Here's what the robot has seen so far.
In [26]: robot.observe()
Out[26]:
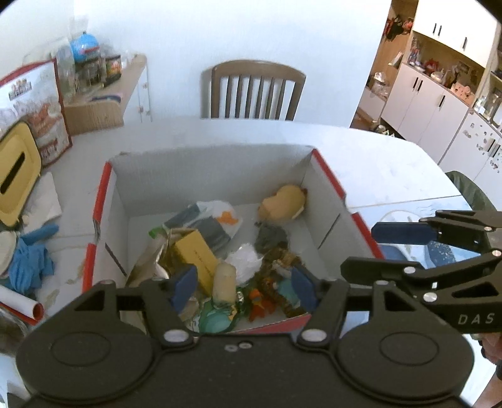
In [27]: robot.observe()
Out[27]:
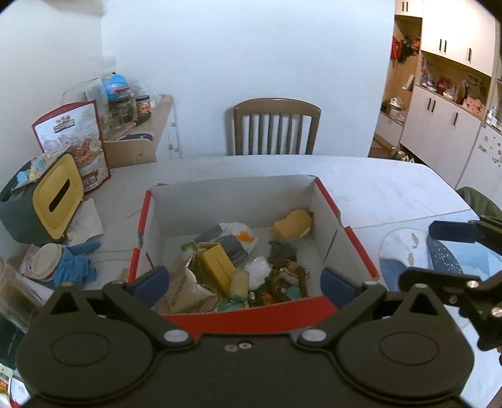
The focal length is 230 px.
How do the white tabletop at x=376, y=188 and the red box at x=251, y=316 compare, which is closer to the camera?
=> The red box is closer.
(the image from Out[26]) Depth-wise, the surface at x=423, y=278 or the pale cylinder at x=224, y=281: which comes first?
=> The surface at x=423, y=278.
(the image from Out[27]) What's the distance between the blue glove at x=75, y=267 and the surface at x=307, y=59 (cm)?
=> About 129.7 centimeters apart.
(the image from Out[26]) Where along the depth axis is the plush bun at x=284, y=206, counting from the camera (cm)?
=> It's 31.9 centimeters away.
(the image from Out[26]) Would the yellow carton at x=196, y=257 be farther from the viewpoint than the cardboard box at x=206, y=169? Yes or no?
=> No.
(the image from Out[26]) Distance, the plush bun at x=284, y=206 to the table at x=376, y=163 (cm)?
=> Around 36.6 centimeters.
